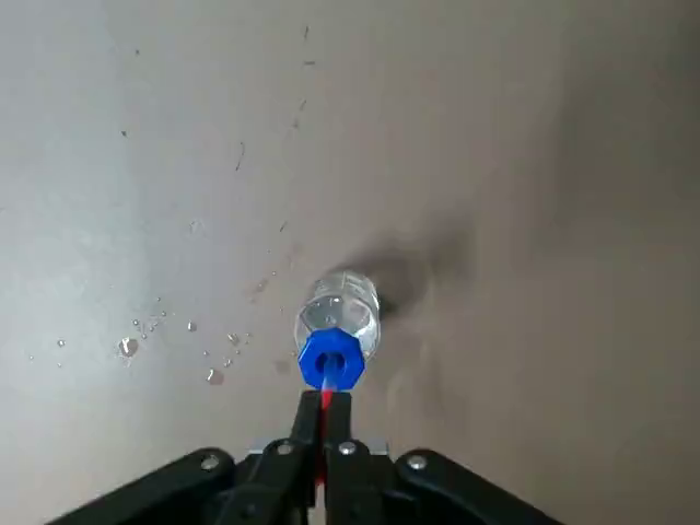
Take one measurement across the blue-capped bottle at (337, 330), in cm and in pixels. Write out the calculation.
True size ≈ 5.2 cm
Edge pixels: (294, 330), (378, 330)
Size in pixels = 378 - 294 = 84 px
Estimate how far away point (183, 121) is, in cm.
30.2
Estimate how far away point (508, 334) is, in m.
0.337
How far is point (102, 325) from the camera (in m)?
0.341
